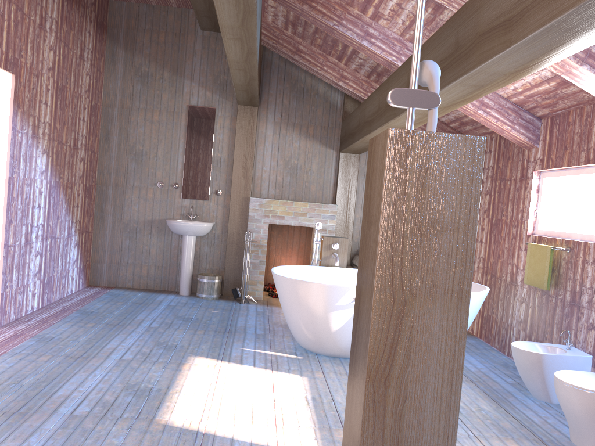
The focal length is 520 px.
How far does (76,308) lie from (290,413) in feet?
10.4

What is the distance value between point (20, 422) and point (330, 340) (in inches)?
90.9

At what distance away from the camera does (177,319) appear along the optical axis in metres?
5.22

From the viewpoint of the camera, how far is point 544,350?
3865 millimetres

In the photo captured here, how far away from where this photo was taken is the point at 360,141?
548 centimetres

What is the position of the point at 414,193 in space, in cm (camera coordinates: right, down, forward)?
(30, -8, 132)

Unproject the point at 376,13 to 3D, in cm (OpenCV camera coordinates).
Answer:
(67, -177, 436)

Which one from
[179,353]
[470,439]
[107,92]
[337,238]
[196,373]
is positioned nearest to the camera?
[470,439]

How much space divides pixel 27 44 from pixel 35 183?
4.12 ft

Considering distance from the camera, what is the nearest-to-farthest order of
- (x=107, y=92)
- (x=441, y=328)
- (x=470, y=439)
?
(x=441, y=328), (x=470, y=439), (x=107, y=92)

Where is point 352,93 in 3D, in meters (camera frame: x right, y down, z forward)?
(0.66, -1.54, 6.10)

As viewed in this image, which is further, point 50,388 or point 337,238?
point 337,238

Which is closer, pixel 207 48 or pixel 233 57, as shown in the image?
pixel 233 57

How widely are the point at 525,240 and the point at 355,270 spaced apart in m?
1.62

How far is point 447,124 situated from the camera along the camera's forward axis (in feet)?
20.1

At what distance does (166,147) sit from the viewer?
6626mm

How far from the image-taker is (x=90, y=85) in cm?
610

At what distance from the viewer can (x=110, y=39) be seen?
21.4ft

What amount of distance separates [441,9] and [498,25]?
1.65 m

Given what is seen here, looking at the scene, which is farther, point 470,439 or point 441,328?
point 470,439

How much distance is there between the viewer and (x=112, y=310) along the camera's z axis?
5355 mm

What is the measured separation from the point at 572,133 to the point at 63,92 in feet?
15.8

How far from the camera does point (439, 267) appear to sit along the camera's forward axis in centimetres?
134
